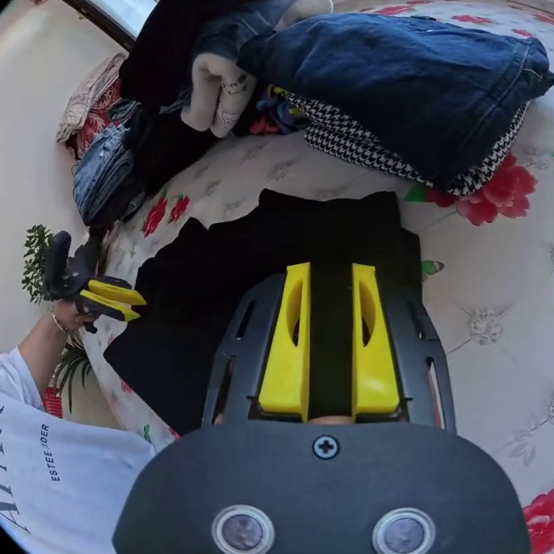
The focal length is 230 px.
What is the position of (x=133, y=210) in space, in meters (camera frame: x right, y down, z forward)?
(-0.586, -0.257, 0.808)

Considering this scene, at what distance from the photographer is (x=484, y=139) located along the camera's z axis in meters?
0.088

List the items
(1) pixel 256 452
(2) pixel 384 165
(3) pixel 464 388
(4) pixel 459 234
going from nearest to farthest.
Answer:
(1) pixel 256 452
(3) pixel 464 388
(4) pixel 459 234
(2) pixel 384 165

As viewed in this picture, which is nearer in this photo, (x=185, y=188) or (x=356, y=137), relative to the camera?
(x=356, y=137)

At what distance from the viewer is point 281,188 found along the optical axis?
355 mm

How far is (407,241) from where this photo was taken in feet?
0.664

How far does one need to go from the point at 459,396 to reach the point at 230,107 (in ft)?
1.754

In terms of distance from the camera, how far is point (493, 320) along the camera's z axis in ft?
0.465

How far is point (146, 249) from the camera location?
2.010 ft

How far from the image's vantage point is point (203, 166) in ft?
1.886

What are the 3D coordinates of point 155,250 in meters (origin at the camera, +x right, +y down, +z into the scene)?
(-0.328, -0.067, 0.569)

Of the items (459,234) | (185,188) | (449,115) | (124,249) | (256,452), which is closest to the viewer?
(256,452)

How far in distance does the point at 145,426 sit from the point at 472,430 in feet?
1.783

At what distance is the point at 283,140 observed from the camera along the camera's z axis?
0.404 metres

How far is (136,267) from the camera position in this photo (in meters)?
0.621

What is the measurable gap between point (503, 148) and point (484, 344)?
0.620ft

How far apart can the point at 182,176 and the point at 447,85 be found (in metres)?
0.719

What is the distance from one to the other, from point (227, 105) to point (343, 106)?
29.2 cm

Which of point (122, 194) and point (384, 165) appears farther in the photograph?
point (122, 194)

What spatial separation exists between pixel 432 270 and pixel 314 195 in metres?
0.193

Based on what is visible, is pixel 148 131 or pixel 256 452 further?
pixel 148 131

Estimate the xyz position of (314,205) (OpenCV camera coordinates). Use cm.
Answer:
(4.8, -9.4, 28.6)

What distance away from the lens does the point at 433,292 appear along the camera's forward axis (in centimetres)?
18.5
